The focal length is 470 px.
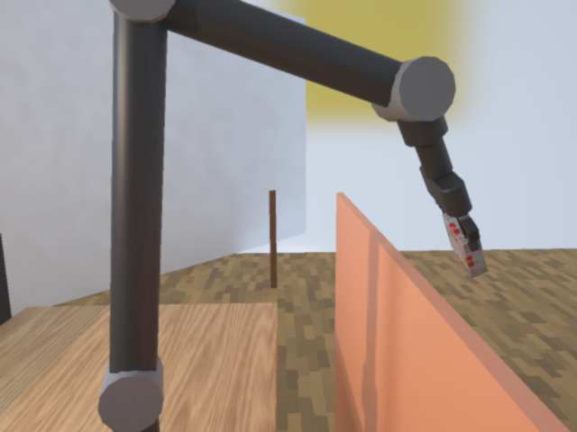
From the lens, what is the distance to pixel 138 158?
0.58m

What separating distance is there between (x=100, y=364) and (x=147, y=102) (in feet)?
2.52

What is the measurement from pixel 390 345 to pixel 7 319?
1269 millimetres

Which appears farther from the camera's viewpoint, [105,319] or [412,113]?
[105,319]

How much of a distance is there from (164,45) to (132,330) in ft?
1.20

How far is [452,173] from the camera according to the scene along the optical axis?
27.27 inches

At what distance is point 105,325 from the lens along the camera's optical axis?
1325 mm

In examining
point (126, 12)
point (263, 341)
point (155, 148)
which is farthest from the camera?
point (263, 341)

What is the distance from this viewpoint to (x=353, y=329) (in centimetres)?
111.4

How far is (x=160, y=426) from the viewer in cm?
87.5

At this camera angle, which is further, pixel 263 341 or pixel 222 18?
pixel 263 341

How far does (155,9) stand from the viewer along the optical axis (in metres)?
0.54

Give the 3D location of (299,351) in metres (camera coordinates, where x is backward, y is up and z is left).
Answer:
(-2.767, -0.794, -0.066)

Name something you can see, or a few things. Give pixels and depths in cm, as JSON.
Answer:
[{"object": "box", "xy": [463, 248], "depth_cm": 71.7}]

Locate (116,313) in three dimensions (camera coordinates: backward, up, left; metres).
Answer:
(-0.616, -0.128, 0.224)

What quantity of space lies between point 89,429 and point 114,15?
0.72 meters

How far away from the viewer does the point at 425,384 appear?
556mm

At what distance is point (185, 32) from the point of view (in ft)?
1.92
